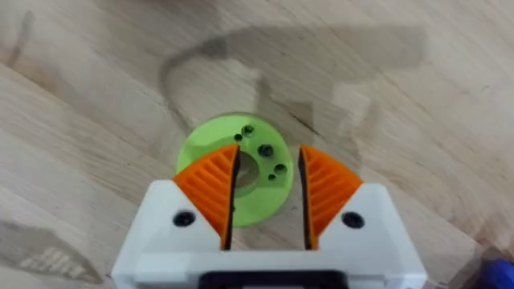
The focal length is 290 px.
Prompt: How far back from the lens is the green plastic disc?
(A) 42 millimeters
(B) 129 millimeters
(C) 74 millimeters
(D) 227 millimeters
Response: D

